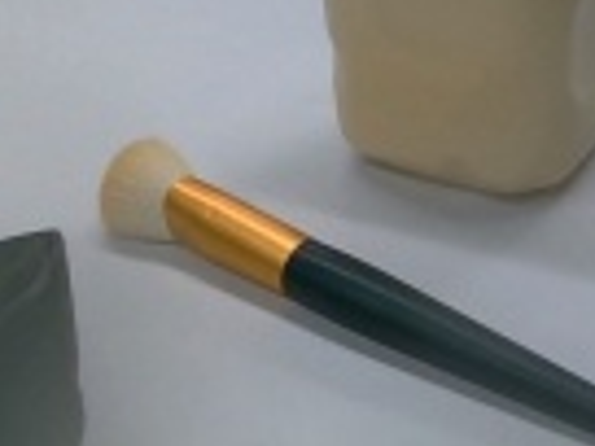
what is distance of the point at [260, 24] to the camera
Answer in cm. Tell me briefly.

I'd say 42.7 centimeters.

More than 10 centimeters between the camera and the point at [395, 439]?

Yep.

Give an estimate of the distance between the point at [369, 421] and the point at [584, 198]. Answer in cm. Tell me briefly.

Roughly 10.9 centimeters in a straight line.

